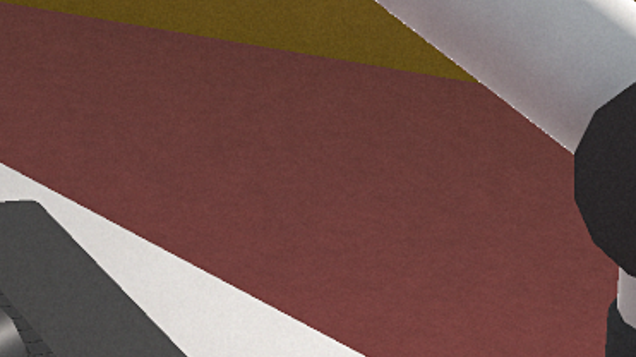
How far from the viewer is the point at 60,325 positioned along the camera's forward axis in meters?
1.231

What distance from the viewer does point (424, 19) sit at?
66.5 cm

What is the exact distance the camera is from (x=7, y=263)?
4.311 feet

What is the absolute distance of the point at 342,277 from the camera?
2966 mm

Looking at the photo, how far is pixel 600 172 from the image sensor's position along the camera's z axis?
0.619 meters

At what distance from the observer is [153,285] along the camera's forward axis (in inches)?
53.04
